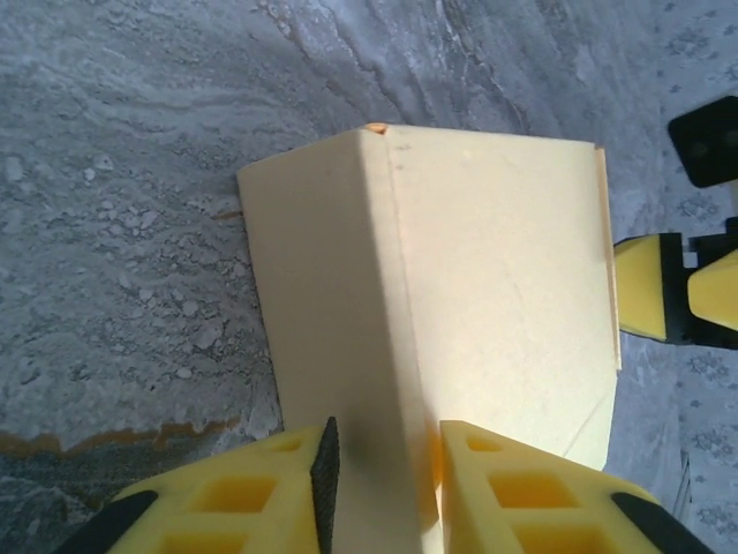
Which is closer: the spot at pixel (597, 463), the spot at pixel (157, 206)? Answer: the spot at pixel (157, 206)
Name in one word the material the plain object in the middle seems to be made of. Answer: Cardboard
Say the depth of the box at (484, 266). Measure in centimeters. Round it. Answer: 12 centimeters
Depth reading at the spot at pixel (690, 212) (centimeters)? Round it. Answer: 63 centimeters
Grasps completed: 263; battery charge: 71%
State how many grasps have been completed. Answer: 263 grasps have been completed.
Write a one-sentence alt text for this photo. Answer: Yellow and black gripper fingers reach toward a plain box on a grey marbled surface.
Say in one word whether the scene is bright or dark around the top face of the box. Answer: Bright
